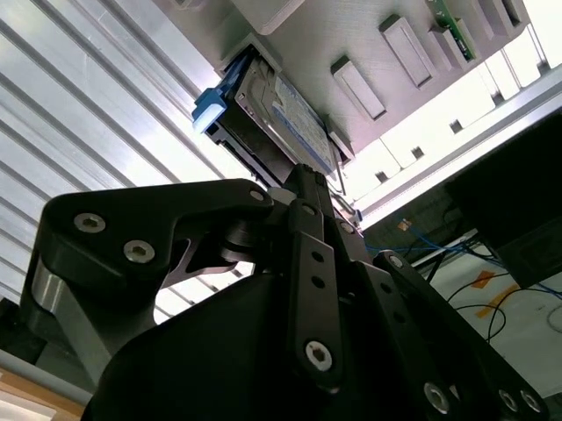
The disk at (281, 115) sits 19.4 centimetres from the camera.
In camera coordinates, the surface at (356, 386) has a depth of 7.0 centimetres.
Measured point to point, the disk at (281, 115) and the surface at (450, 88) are 18.5 centimetres apart.
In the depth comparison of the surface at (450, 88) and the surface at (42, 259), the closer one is the surface at (42, 259).
